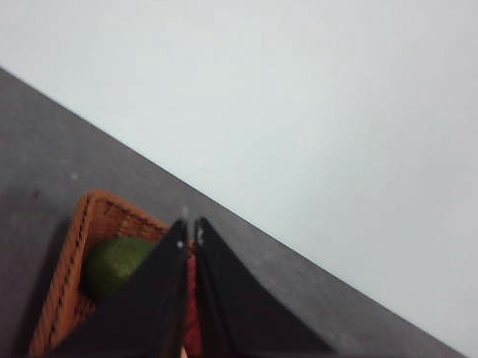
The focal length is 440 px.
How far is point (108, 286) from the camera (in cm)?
35.8
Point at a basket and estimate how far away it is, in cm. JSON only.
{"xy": [71, 273], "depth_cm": 30.4}
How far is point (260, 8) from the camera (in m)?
0.719
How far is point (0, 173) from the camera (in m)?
0.471
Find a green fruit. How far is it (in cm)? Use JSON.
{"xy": [114, 265], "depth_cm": 36.0}
